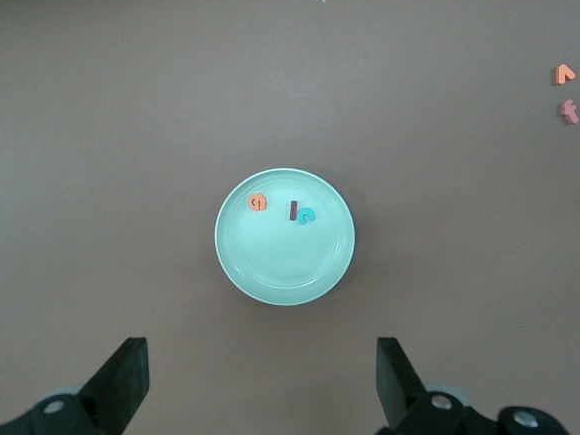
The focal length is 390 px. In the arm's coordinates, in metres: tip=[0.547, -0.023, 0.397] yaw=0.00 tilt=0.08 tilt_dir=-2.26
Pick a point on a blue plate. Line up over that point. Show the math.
Blue plate: at (283, 260)
Spot straight below the gripper: (295, 200)
Error right in the image ≈ -0.019 m
Error up in the image ≈ -0.088 m
Image right, in the arm's axes = (cos(yaw), sin(yaw)) = (cos(0.00), sin(0.00)) = (1.000, 0.000)
Image up, in the arm's axes = (-sin(yaw), cos(yaw)) = (0.000, 1.000)
Move = error right × image right + error up × image up = -0.019 × (1.000, 0.000) + (-0.088) × (0.000, 1.000) = (-0.019, -0.088) m
New position = tip + move = (0.547, -0.023) + (-0.019, -0.088) = (0.528, -0.111) m
Length of the move = √((-0.019)² + (-0.088)²) = 0.090 m
Lined up before moving (within 0.02 m)? 0.090 ≥ 0.02, so no
